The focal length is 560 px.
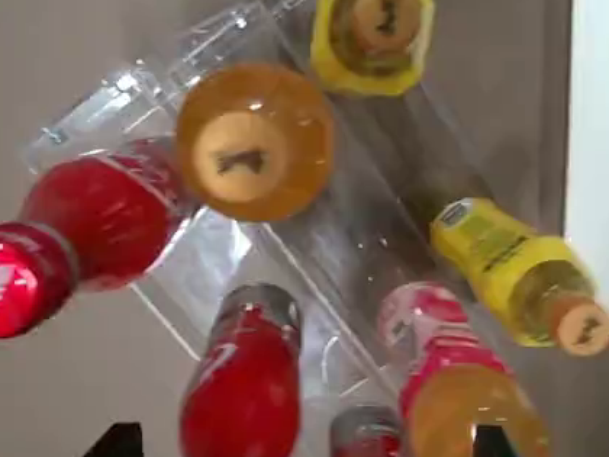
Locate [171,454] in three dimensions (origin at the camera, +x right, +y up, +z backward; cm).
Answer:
(-12.5, -21.5, -53.3)

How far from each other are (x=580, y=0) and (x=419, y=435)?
0.369 meters

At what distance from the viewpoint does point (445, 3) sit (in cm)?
44.3

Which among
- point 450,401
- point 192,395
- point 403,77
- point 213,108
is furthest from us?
point 403,77

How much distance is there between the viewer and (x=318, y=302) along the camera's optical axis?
0.353 meters

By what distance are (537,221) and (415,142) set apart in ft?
0.426

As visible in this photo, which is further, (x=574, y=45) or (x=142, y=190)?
(x=574, y=45)

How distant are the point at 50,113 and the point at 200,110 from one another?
1.007ft

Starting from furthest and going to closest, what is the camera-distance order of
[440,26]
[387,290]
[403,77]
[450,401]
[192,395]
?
[387,290] > [440,26] > [403,77] > [450,401] > [192,395]

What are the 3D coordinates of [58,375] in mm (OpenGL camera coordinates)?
(-220, -132, -514)

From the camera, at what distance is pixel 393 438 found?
32.3 cm

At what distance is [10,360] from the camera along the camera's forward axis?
0.512 metres

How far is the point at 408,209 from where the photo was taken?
47.9 centimetres

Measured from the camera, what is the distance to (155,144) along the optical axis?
0.272m

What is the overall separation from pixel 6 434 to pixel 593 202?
57.2 centimetres

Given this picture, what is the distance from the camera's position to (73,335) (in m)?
0.506

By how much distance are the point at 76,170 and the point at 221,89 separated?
5.9cm

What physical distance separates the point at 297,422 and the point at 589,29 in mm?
395

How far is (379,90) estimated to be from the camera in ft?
0.972

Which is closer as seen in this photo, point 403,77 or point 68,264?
point 68,264

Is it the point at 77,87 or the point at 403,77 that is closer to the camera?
the point at 403,77

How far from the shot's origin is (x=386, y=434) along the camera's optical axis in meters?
0.327

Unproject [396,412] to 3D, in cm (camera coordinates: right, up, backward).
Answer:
(6.0, -11.9, -35.5)
